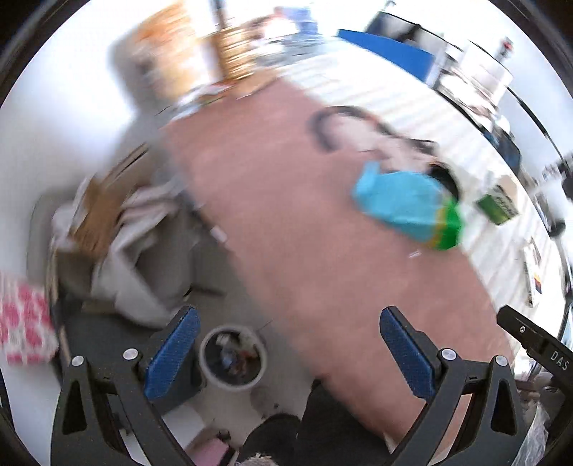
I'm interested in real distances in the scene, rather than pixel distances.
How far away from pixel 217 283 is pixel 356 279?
88.5 cm

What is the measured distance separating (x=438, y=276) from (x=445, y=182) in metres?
0.19

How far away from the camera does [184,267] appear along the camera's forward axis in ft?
2.01

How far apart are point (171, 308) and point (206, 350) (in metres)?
0.20

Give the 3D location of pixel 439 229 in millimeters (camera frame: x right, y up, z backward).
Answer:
(224, 18, -269)

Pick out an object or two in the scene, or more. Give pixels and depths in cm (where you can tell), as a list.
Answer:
- round white waste bin [233, 355]: 75.4 cm
- pink-topped table [287, 215]: 31.8 cm
- crinkled blue-and-green plastic snack bag [407, 204]: 29.1 cm
- small green carton [499, 206]

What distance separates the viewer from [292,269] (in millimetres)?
293

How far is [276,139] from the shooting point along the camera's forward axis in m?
0.37

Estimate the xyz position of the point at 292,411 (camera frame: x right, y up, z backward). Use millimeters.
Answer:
(11, -793, -795)

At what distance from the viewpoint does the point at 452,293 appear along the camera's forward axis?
0.27m

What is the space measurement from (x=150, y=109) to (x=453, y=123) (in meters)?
0.95

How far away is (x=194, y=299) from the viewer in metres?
1.01

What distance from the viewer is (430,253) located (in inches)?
11.30

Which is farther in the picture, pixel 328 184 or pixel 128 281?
pixel 128 281

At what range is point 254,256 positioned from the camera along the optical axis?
0.990 ft

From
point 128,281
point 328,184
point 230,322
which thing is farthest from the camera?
point 230,322

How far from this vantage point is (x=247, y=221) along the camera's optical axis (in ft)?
1.05
